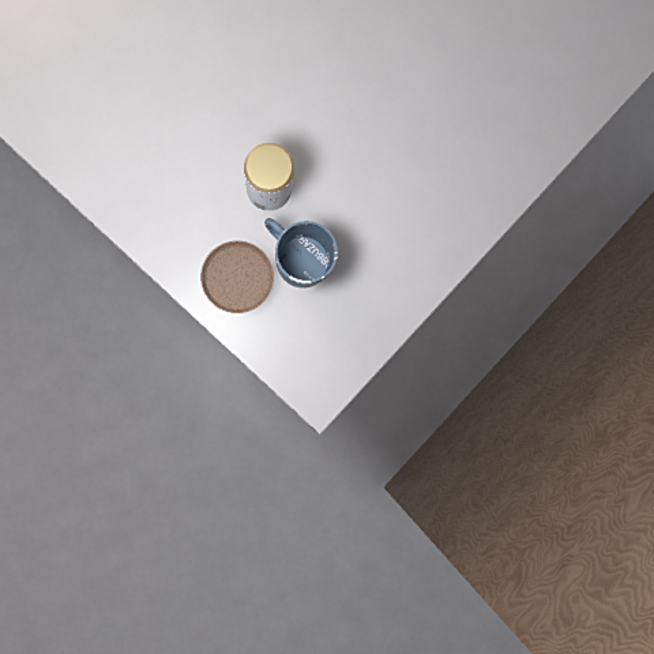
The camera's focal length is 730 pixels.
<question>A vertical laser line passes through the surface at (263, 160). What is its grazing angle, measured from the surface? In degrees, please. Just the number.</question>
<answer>90</answer>
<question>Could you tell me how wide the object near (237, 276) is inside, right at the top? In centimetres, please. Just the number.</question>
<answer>10</answer>
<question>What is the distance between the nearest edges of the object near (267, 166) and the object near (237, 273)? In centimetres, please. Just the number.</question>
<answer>5</answer>
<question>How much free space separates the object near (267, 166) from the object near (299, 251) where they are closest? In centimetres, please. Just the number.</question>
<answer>2</answer>
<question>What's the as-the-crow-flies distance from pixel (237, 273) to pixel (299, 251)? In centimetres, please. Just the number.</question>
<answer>9</answer>
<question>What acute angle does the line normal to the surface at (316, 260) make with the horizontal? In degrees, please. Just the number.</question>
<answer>90</answer>
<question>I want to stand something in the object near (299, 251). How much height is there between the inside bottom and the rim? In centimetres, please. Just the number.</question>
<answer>9</answer>
